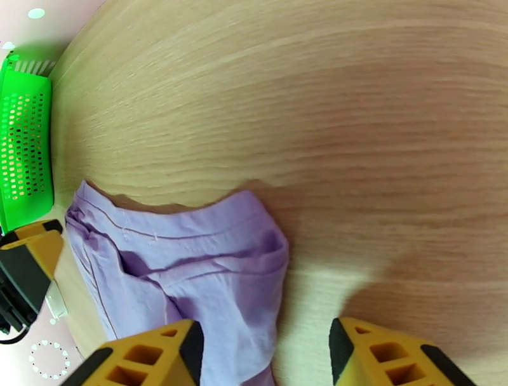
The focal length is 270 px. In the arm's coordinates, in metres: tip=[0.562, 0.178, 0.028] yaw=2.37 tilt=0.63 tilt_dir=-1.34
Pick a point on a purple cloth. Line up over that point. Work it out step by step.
Purple cloth: at (209, 266)
Spot straight below the gripper: (288, 313)
Error right in the image ≈ -0.037 m
Error up in the image ≈ 0.015 m
Image right, in the arm's axes = (cos(yaw), sin(yaw)) = (cos(2.37), sin(2.37)) = (-0.717, 0.697)
Image up, in the arm's axes = (-sin(yaw), cos(yaw)) = (-0.697, -0.717)
Move = error right * image right + error up * image up = -0.037 * (-0.717, 0.697) + 0.015 * (-0.697, -0.717) = (0.016, -0.037) m
Goal = tip + move = (0.562, 0.178) + (0.016, -0.037) = (0.578, 0.141) m
Length of the move = sqrt(0.016^2 + (-0.037)^2) = 0.040 m
Lined up before the move (within 0.02 m)? 0.040 >= 0.02, so no
